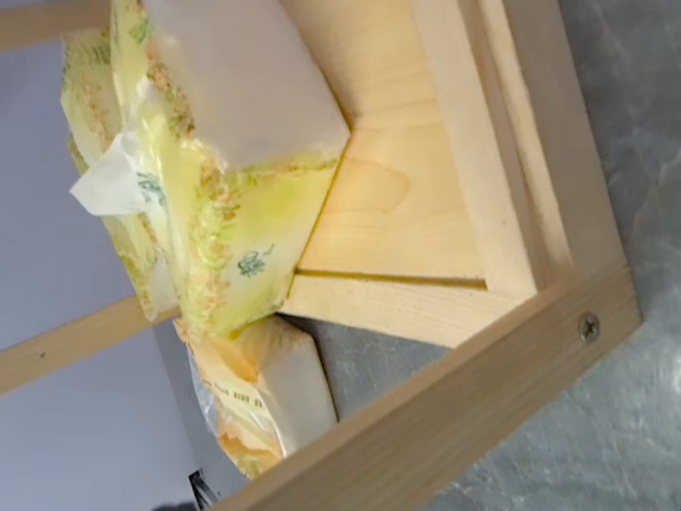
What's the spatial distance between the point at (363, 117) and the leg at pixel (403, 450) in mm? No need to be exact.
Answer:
around 117 mm
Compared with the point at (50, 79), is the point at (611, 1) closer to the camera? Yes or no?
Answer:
yes
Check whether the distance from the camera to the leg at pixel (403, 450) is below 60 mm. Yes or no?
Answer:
no
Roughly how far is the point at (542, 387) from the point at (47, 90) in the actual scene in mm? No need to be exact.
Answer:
around 697 mm
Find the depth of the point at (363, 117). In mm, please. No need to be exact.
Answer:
around 215 mm
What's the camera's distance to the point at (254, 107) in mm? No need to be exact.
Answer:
around 216 mm
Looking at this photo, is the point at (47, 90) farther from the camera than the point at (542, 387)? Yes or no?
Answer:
yes
